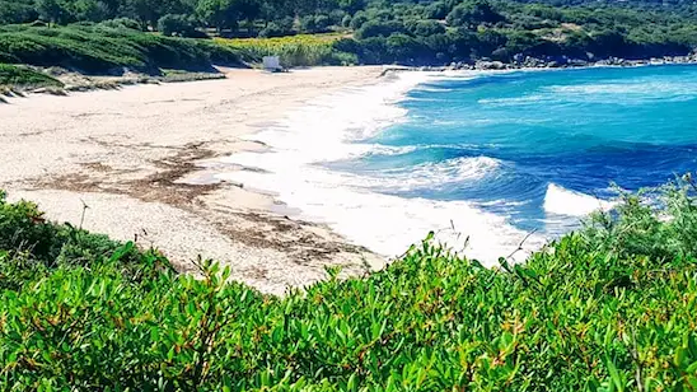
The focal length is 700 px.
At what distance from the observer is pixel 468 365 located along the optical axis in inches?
109

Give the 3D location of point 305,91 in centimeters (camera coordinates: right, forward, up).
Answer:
(-298, 4955, 755)

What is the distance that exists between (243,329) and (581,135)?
3304 cm

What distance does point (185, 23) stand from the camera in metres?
78.0

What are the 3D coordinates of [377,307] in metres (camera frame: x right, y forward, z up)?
(0.16, 3.93, -0.60)

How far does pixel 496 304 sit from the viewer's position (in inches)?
161

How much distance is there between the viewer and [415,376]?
105 inches

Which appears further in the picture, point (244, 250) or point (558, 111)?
point (558, 111)

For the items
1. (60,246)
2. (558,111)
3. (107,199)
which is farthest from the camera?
(558,111)

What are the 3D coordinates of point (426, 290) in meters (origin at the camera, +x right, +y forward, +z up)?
(0.47, 4.21, -0.55)

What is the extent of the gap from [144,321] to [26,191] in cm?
1685

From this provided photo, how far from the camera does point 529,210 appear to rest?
20010mm

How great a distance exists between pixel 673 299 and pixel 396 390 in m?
2.36

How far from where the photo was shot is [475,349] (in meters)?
2.99

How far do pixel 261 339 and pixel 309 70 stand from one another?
66563 millimetres

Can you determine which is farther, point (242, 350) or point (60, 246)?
point (60, 246)

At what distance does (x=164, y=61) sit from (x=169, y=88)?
12.0m

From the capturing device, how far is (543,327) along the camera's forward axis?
3500mm

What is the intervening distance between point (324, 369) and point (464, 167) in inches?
888

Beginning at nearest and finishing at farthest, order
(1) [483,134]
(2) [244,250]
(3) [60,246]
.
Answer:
(3) [60,246] < (2) [244,250] < (1) [483,134]

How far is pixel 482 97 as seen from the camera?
52718mm

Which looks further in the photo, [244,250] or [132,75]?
[132,75]

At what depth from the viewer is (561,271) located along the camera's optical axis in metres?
5.31
